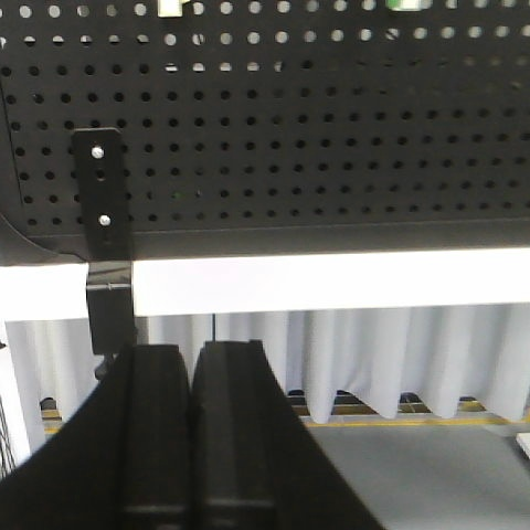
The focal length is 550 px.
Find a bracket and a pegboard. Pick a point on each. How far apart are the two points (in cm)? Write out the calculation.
Bracket: at (96, 146), depth ~ 34.4 cm
Pegboard: at (265, 115), depth ~ 34.5 cm
Gap in the image plane ~ 10.8 cm
Depth gap = 34.5 - 34.4 = 0.1 cm
Total distance = sqrt(gap in the image plane**2 + depth gap**2) = sqrt(10.8**2 + 0.1**2) = 10.8 cm
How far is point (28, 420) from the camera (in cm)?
78.5
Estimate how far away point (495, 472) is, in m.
1.228
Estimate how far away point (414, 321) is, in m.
1.261
